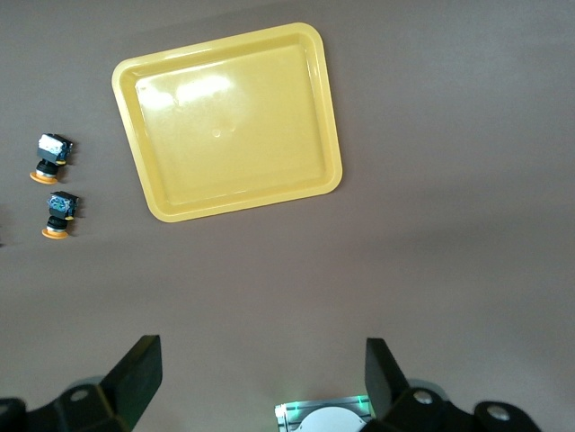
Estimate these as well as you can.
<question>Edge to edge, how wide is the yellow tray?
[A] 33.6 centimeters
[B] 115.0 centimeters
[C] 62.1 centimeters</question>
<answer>A</answer>
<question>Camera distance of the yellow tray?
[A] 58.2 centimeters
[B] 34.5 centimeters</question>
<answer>A</answer>
